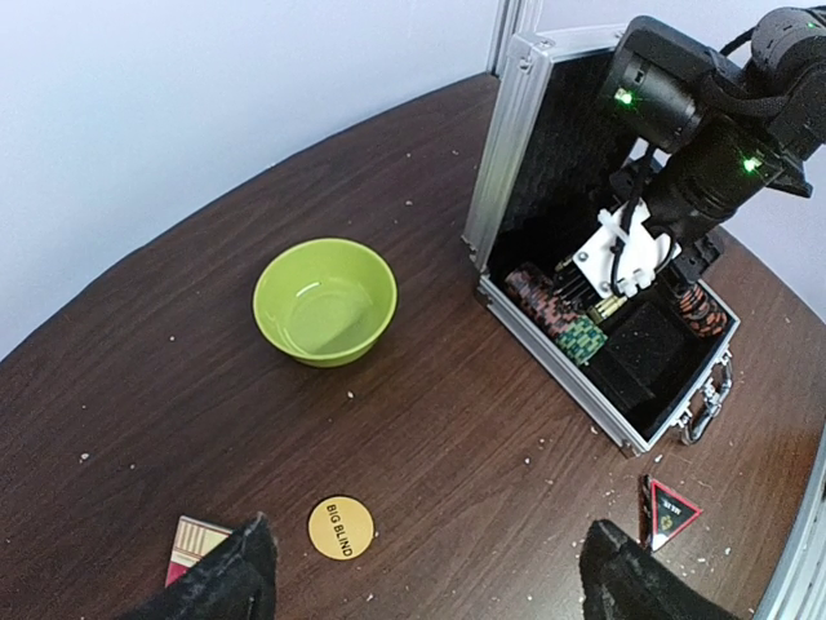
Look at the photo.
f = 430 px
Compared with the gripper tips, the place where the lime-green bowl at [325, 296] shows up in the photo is higher.
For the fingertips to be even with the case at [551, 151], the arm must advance 27.4 centimeters.
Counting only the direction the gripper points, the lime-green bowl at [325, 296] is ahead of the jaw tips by 29.0 centimeters.
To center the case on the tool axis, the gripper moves 9.5 centimeters right and 8.0 centimeters up.
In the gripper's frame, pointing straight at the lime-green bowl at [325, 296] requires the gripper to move down.
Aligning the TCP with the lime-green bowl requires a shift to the left.
